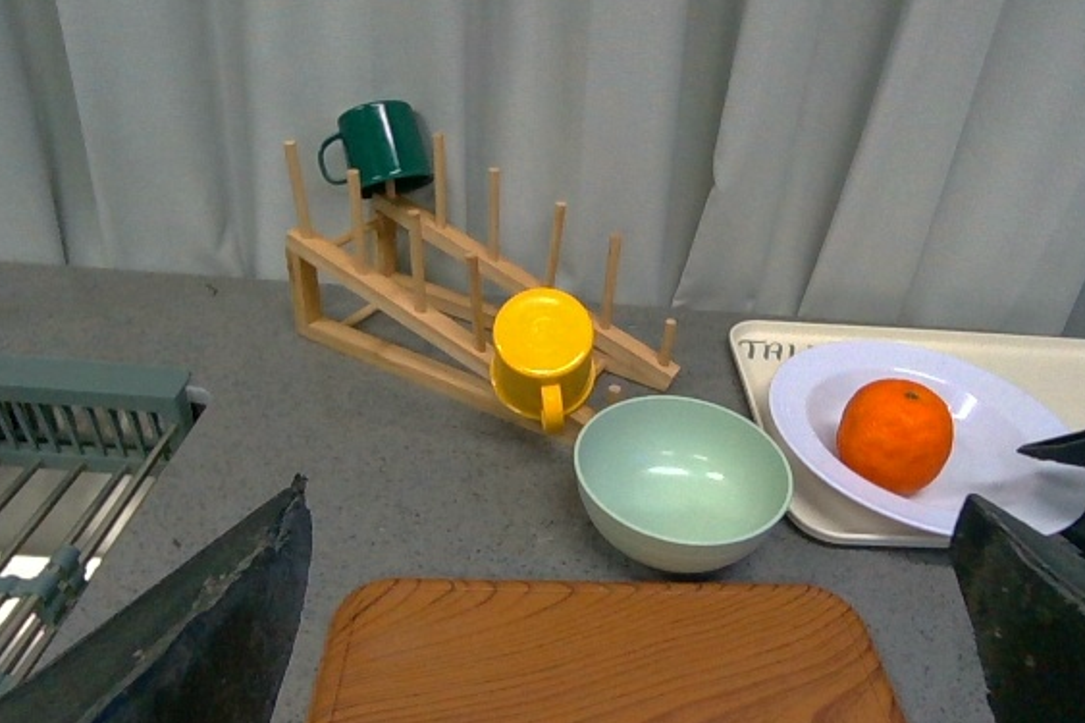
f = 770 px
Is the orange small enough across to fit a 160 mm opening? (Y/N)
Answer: Y.
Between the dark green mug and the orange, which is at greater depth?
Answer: dark green mug
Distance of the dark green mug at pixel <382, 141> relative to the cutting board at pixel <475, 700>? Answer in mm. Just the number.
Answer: 465
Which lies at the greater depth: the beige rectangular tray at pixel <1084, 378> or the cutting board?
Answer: beige rectangular tray
